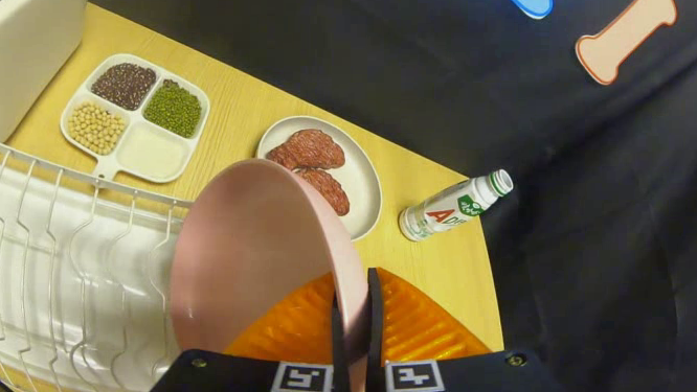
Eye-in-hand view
Could you work out the distance between the orange basket at [413, 323] and the bottle at [455, 205]? In cm, please. Reply in plain English. Answer: Looks like 40.1 cm.
Depth of the orange basket at [413, 323] from the viewer? In cm, please. Reply in plain English. Answer: It's roughly 10.5 cm from the lens.
Can you see whether point [513, 331] or point [538, 33] is farther from the camera? Reply in plain English. Answer: I think point [513, 331].
